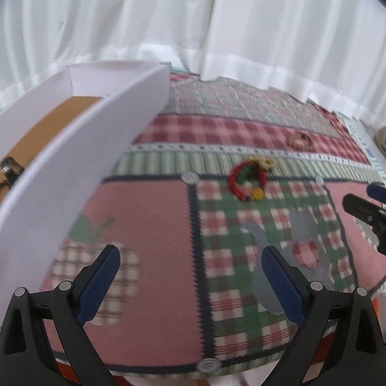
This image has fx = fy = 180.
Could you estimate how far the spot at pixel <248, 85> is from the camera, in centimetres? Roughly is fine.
49 centimetres

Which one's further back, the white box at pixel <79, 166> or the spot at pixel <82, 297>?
The white box at pixel <79, 166>

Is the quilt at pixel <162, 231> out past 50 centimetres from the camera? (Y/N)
N

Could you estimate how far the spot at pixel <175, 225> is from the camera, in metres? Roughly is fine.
0.21 metres

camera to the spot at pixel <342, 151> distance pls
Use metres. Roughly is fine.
0.37 metres

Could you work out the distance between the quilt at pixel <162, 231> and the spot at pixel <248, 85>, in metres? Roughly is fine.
0.53 metres

